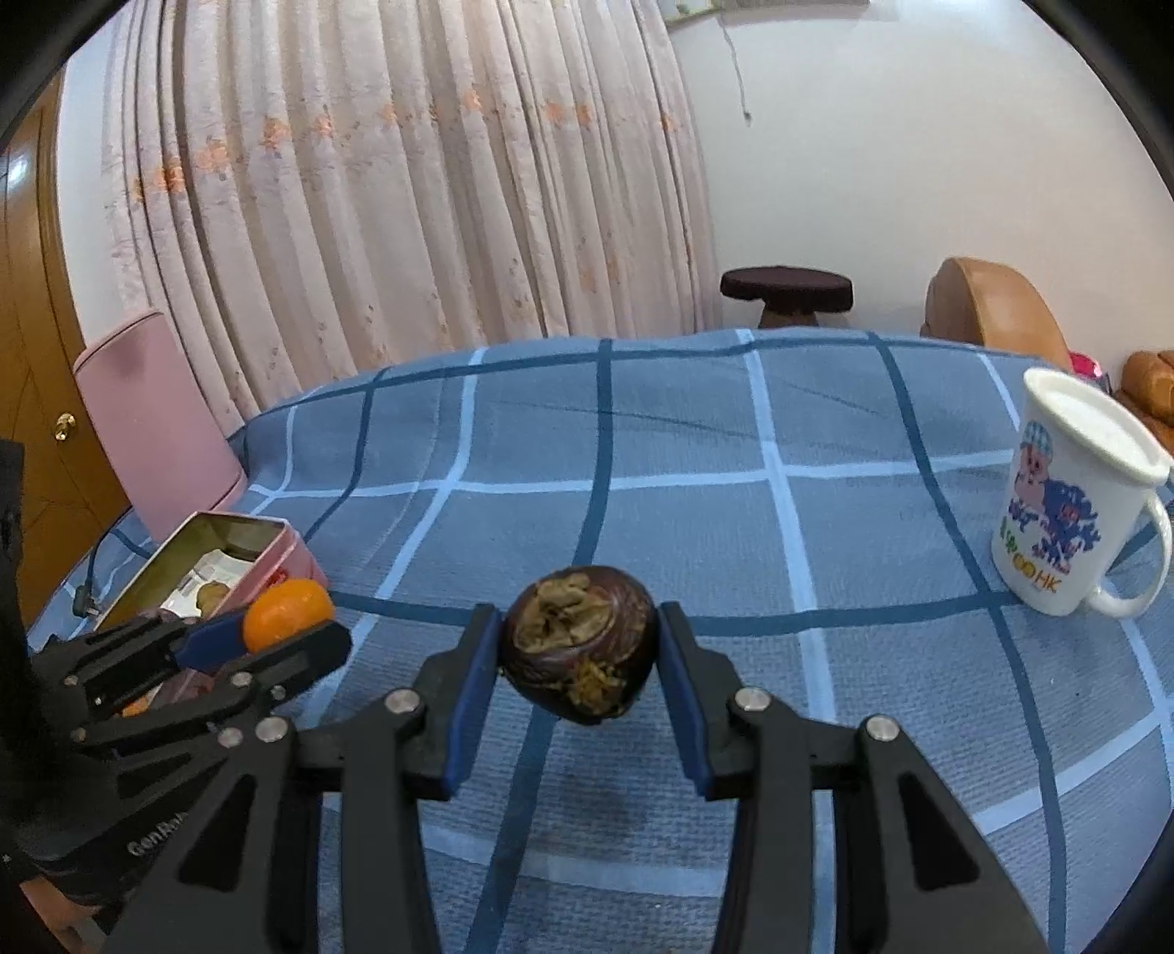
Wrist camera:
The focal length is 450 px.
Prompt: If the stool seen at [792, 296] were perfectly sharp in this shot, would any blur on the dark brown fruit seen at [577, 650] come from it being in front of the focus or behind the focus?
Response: in front of the focus

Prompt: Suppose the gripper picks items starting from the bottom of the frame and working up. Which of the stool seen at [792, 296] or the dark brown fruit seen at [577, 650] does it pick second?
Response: the stool

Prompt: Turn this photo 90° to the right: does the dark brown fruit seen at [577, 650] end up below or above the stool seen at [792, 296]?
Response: above

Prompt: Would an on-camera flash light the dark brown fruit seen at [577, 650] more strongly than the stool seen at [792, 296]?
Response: yes

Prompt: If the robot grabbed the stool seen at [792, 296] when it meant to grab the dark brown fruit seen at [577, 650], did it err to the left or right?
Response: right

